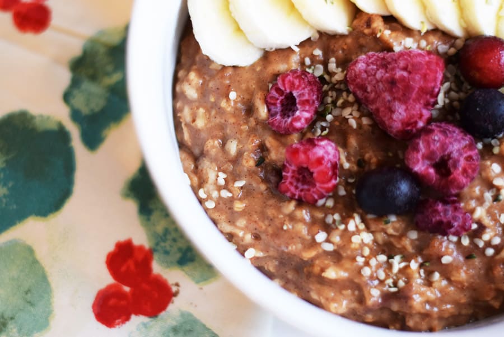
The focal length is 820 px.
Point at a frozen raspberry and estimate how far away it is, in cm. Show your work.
Position in the image: (397, 88)
Opposite edges: (347, 70), (435, 101)
Span in pixels = sqrt((435 - 347)**2 + (101 - 70)**2) = 93 px
Real span ~ 2.1 cm
Depth = focal length * real span / span in pixels = 820 * 2.1 / 93 = 18.5 cm
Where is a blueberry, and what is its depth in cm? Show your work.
Position in the image: (387, 191)
Opposite edges: (355, 192), (419, 192)
Span in pixels = 419 - 355 = 64 px
Real span ~ 1.5 cm
Depth = focal length * real span / span in pixels = 820 * 1.5 / 64 = 19.2 cm
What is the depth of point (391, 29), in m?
0.196
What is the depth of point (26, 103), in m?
0.250
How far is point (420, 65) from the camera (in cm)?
18.5
